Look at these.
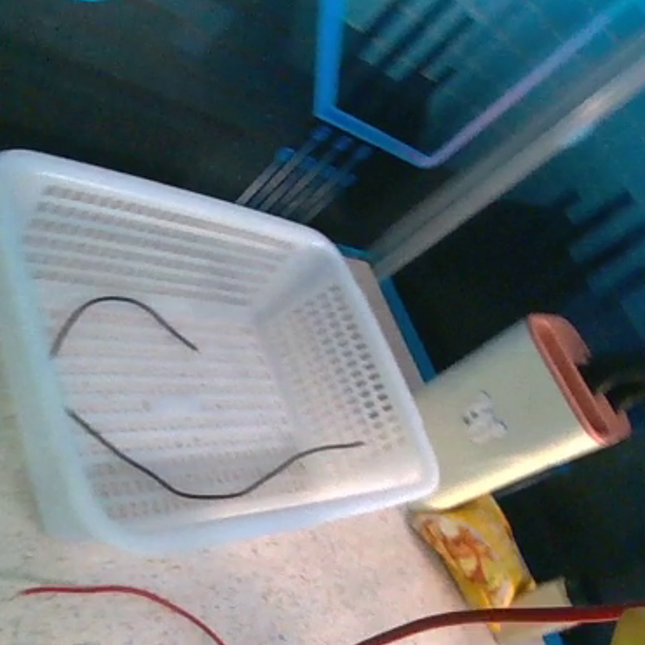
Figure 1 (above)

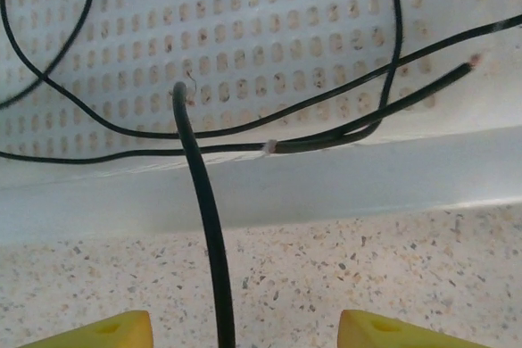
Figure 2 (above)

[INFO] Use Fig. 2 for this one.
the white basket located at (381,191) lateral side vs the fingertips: Right.
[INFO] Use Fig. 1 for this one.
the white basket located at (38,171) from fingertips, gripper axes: 14.9 centimetres left, 0.5 centimetres up and 37.1 centimetres forward.
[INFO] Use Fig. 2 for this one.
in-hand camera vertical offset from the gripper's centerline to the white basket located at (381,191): 4.5 centimetres up.
